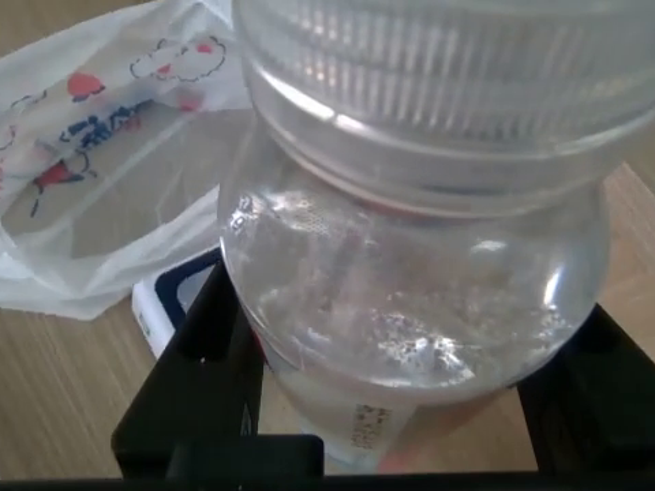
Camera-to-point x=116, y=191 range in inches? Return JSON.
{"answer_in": 16.1}
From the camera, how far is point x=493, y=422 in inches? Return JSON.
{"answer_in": 16.5}
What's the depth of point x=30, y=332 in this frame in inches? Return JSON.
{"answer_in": 13.4}
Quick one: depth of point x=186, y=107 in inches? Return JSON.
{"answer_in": 18.4}
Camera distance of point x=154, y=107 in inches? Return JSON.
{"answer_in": 17.9}
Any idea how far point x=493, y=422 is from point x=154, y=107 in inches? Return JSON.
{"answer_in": 17.9}
